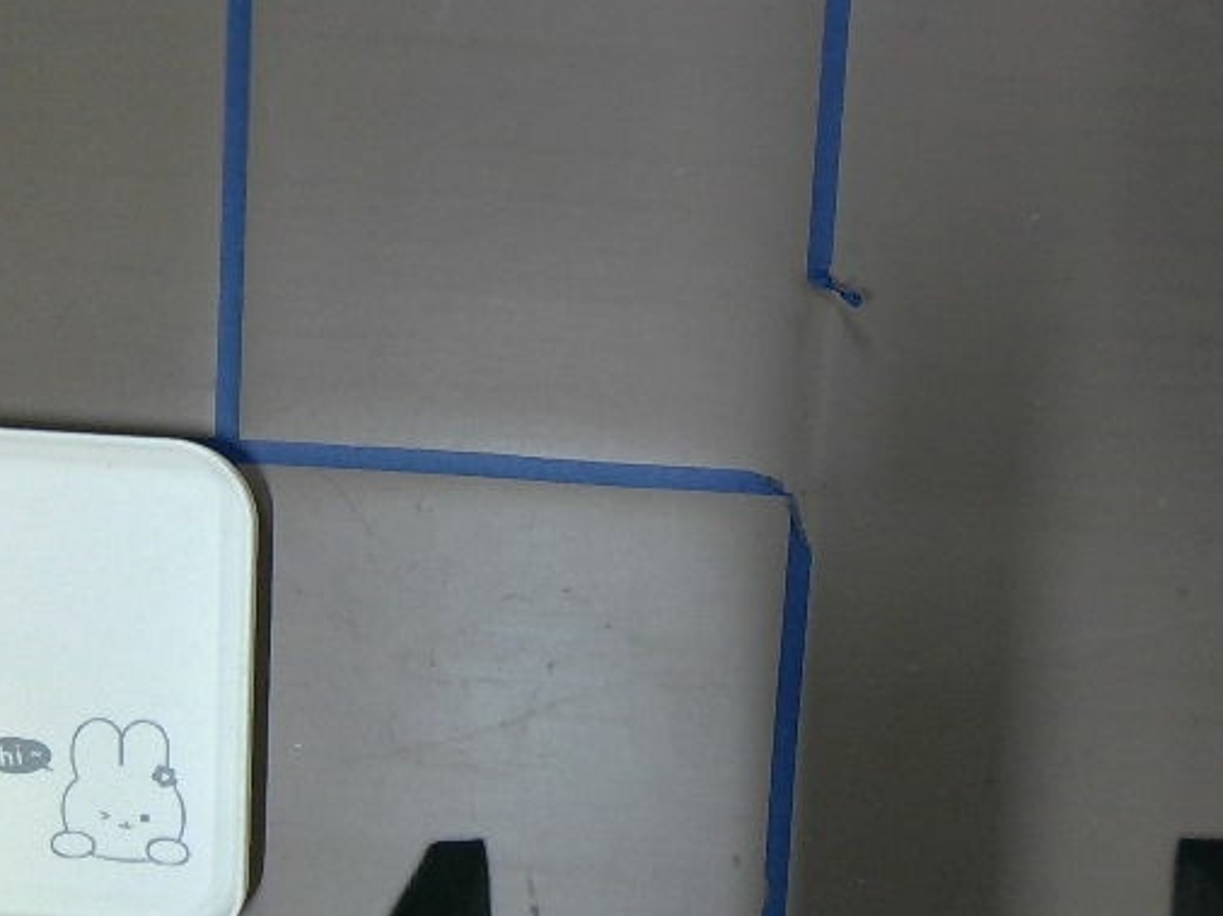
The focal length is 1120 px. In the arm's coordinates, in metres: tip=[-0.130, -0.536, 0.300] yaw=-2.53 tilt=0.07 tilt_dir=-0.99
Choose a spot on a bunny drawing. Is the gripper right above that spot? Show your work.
Bunny drawing: pixel (124, 810)
Spot straight below the gripper: (790, 561)
Offset right in the image ≈ -0.288 m
Offset up in the image ≈ -0.102 m
Image right, in the arm's axes = (cos(yaw), sin(yaw)) = (cos(-2.53), sin(-2.53)) = (-0.819, -0.574)
Image up, in the arm's axes = (-sin(yaw), cos(yaw)) = (0.574, -0.819)
Move = offset right × image right + offset up × image up = -0.288 × (-0.819, -0.574) + (-0.102) × (0.574, -0.819) = (0.177, 0.249) m
New position = tip + move = (-0.130, -0.536) + (0.177, 0.249) = (0.047, -0.287) m
Distance to move = √(0.177² + 0.249²) = 0.305 m
Lined up (within 0.02 m)? 0.305 ≥ 0.02, so no
